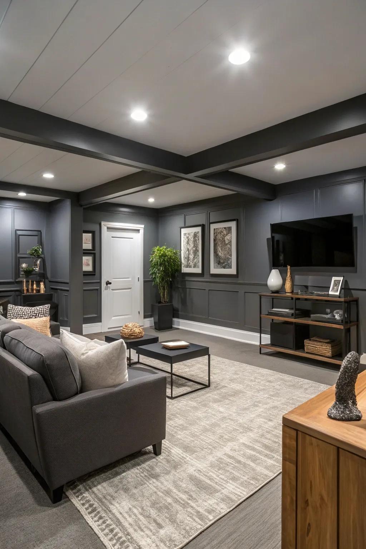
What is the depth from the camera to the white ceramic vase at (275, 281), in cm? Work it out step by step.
Opposite edges: (274, 268), (274, 292)
Actual size across the view: about 34.0 cm
Size in pixels = 292 - 268 = 24 px
Focal length: about 350 px
Distance from the camera = focal length * actual size / size in pixels = 350 * 34.0 / 24 = 495.8 cm
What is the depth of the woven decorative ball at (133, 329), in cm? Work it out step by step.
Opposite edges: (120, 330), (144, 330)
Actual size across the view: about 27.4 cm
Size in pixels = 144 - 120 = 24 px
Distance from the camera = focal length * actual size / size in pixels = 350 * 27.4 / 24 = 399.6 cm
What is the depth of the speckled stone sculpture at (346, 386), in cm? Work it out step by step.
Opposite edges: (351, 351), (351, 421)
Actual size across the view: about 24.1 cm
Size in pixels = 421 - 351 = 70 px
Distance from the camera = focal length * actual size / size in pixels = 350 * 24.1 / 70 = 120.5 cm
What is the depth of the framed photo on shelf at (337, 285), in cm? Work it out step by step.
Opposite edges: (338, 276), (333, 296)
Actual size across the view: about 25.5 cm
Size in pixels = sqrt((338 - 333)^2 + (296 - 276)^2) = 21 px
Distance from the camera = focal length * actual size / size in pixels = 350 * 25.5 / 21 = 425.0 cm
